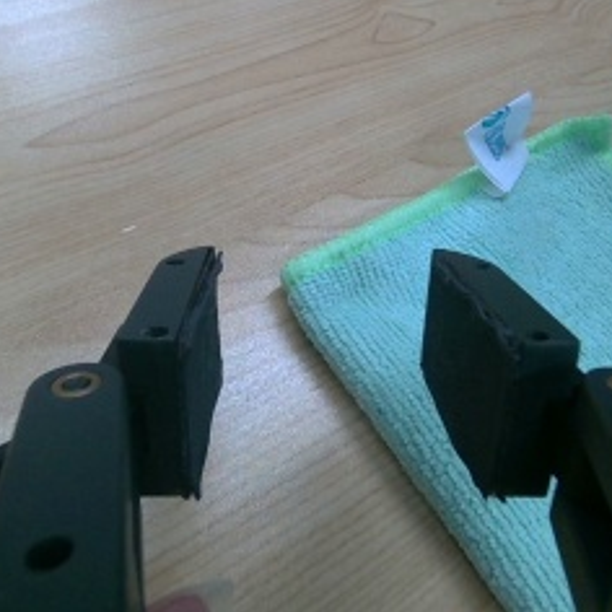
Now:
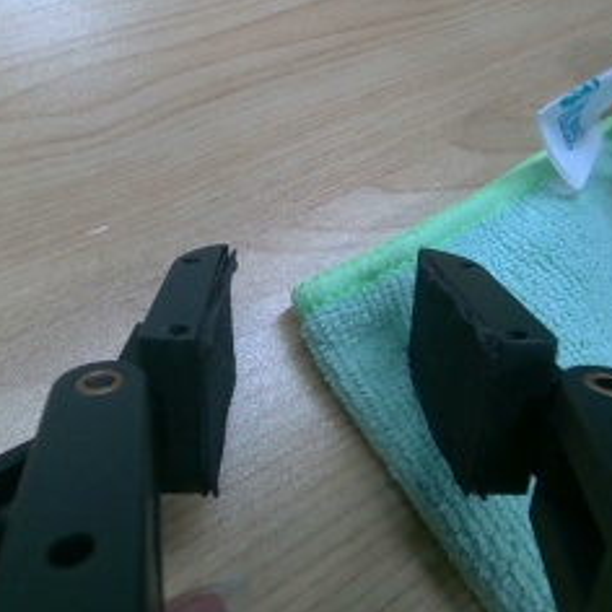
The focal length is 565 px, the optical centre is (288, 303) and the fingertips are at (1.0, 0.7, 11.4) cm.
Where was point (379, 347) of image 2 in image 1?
[349, 309]
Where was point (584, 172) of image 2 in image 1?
[512, 178]
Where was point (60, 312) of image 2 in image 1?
[102, 289]
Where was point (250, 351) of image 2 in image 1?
[246, 321]
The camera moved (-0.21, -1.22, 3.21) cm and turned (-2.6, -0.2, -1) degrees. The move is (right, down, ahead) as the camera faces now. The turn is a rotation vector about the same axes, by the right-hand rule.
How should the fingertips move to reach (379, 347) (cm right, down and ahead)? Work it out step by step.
In image 1: (349, 309)
Lens distortion: small
Without the rotation = (349, 309) rotated by (2.6, 0.2, 1) degrees = (351, 284)
Parallax in y = 284 - 347 = -63 px
Pixels from centre = 284 - 303 = -19 px
Depth = (focal length * move down - pixels from centre * move ahead) / parallax = (565 * (-1.22) - (-19) * 3.21) / (-63) = (-689.3 - (-60.99)) / (-63) = -628.31 / (-63) = 10.0 cm
Right of the camera = (x - centre x) * depth / focal length = (379 - 288) * 10.0 / 565 = 1.6 cm
Down from the camera = (y - centre y) * depth / focal length = (347 - 303) * 10.0 / 565 = 0.8 cm
From the fingertips = (right, down, depth) - fingertips = (1.6, 0.8, 10.0) - (1.0, 0.7, 11.4) = (0.6, 0.1, -1.4) cm
Is that point where the fingertips would close? yes
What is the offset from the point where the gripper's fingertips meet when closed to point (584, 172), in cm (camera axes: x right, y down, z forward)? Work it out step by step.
In image 1: (512, 178)
Lens distortion: small
Without the rotation = (512, 178) rotated by (2.6, 0.2, 1) degrees = (519, 155)
Parallax in x = 519 - 584 = -65 px
Pixels from centre = 519 - 288 = 231 px
Depth = (focal length * move right - pixels from centre * move ahead) / parallax = (565 * (-0.21) - 231 * 3.21) / (-65) = (-118.65 - 741.51) / (-65) = -860.16 / (-65) = 13.2 cm
Right of the camera = (x - centre x) * depth / focal length = (584 - 288) * 13.2 / 565 = 6.9 cm
Down from the camera = (y - centre y) * depth / focal length = (172 - 303) * 13.2 / 565 = -3.1 cm
From the fingertips = (right, down, depth) - fingertips = (6.9, -3.1, 13.2) - (1.0, 0.7, 11.4) = (5.9, -3.8, 1.8) cm
Is that point where the fingertips would close? no
